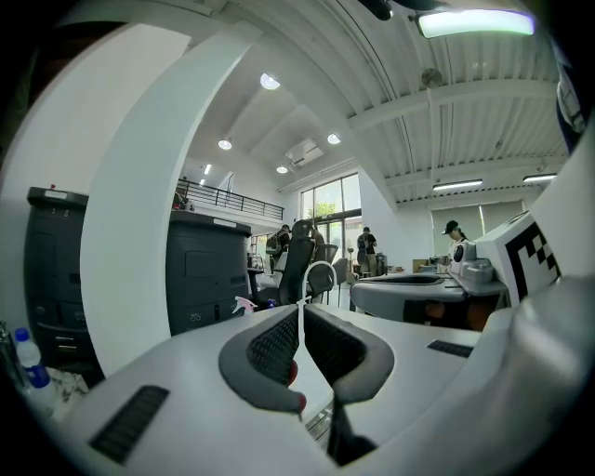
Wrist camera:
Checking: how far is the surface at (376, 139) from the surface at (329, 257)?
1.924 meters.
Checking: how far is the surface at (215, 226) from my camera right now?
0.589 meters.
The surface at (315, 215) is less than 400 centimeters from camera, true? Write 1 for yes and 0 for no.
0
